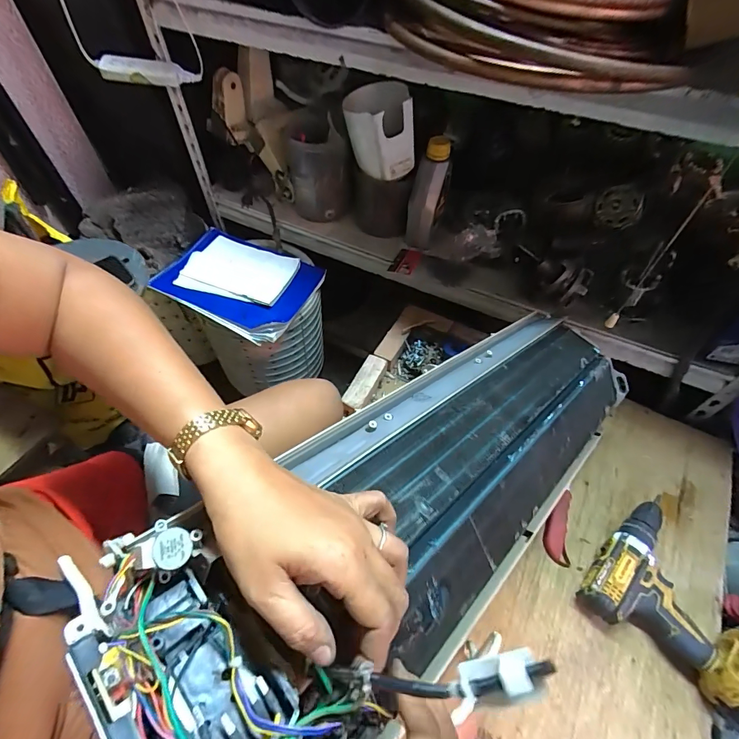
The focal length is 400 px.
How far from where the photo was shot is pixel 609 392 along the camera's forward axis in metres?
0.607

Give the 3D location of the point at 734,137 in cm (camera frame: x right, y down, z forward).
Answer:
(39.1, -24.8, 42.9)

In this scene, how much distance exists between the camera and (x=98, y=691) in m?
0.197

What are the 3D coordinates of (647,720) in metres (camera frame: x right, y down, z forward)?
(0.335, 0.422, 0.483)

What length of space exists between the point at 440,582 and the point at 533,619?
348mm

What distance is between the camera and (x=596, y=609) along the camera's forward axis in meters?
0.534

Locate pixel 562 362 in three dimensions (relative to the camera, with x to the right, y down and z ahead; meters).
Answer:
(0.273, -0.010, 0.568)

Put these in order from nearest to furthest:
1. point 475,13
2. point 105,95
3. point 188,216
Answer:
point 475,13, point 105,95, point 188,216

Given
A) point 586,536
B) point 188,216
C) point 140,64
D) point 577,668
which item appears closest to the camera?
point 577,668

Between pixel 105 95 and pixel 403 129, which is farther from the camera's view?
pixel 105 95

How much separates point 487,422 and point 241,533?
0.289 meters

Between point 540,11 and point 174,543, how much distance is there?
0.567 metres

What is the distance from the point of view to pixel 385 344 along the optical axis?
2.656ft

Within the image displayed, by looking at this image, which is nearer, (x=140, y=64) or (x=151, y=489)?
(x=151, y=489)

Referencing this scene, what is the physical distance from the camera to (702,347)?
2.178 feet

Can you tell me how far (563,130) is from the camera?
0.790 m

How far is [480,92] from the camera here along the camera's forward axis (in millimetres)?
530

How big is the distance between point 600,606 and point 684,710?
14.1 centimetres

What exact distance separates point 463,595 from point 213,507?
22.0cm

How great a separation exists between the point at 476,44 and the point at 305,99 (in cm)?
64.0

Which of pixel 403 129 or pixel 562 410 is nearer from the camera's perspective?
pixel 562 410

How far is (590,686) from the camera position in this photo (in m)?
0.514

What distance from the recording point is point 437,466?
0.365 m
